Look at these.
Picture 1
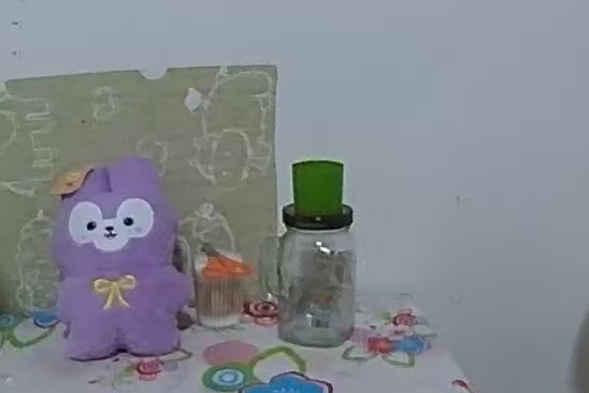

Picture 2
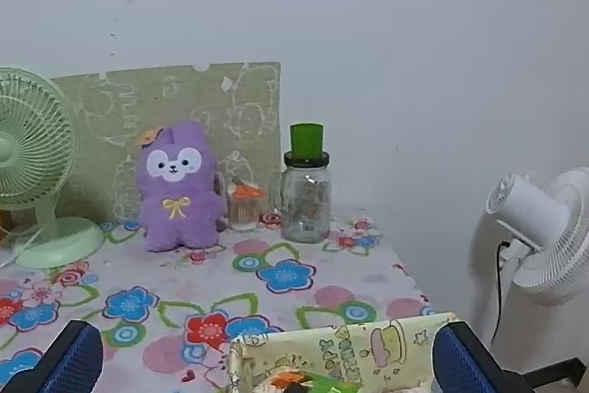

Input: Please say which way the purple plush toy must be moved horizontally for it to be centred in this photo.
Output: right
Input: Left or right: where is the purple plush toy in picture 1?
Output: left
